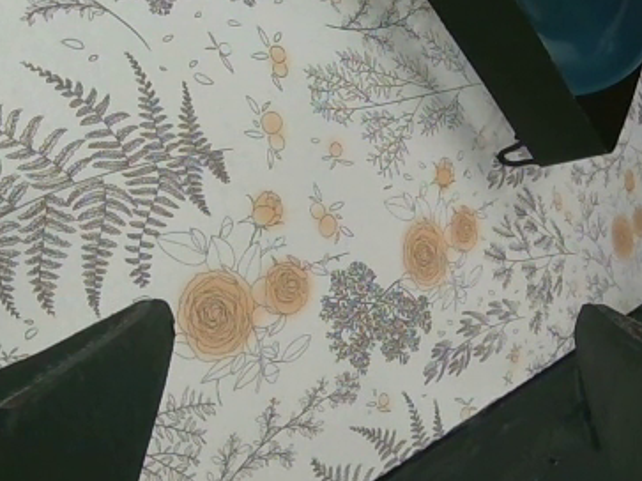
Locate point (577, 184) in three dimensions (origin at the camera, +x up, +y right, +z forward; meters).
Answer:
(0.045, 0.205, 0.538)

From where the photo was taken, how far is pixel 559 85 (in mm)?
392

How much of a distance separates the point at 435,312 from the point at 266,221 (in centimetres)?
13.3

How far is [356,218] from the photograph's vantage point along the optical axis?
38.0cm

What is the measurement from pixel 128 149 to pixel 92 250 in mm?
45

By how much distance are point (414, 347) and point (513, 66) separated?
0.175 meters

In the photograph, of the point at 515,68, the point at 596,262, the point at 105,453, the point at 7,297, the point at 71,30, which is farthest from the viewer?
the point at 596,262

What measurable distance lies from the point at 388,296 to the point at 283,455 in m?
0.106

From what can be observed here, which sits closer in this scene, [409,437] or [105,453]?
[105,453]

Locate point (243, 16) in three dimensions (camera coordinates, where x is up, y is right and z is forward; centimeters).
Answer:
(11.0, -3.8, 34.2)

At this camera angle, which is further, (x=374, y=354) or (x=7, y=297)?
(x=374, y=354)

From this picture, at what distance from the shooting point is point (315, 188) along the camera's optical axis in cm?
36.3

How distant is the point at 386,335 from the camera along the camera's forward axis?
38.8 centimetres

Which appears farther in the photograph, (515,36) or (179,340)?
(515,36)

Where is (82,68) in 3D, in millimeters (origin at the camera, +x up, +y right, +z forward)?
(70, -96, 289)

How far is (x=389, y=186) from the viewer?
0.399 meters

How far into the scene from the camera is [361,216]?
38.2 cm

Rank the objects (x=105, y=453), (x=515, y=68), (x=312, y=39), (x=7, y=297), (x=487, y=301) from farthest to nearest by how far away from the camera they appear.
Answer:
(x=487, y=301) > (x=515, y=68) > (x=312, y=39) > (x=7, y=297) > (x=105, y=453)

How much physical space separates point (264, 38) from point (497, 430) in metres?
0.285

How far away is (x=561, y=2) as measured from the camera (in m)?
0.429

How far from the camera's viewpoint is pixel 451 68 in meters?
0.445

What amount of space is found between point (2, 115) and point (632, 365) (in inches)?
9.46

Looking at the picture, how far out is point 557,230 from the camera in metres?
0.514
